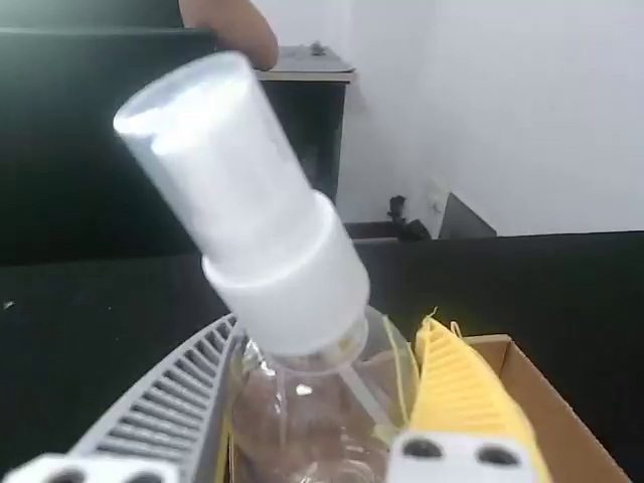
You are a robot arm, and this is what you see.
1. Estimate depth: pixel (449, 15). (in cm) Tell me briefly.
Pixel (449, 15) lies at roughly 137 centimeters from the camera.
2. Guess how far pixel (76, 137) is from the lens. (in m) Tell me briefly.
The range from the camera to pixel (76, 137) is 0.53 meters.
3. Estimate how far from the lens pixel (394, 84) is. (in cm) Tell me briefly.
Pixel (394, 84) appears at a camera distance of 171 centimeters.
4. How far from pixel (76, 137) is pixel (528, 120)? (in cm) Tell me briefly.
Between pixel (528, 120) and pixel (76, 137), the distance is 94 centimeters.
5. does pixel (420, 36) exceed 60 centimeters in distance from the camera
yes
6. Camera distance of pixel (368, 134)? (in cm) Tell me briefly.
The distance between the lens and pixel (368, 134) is 186 centimeters.
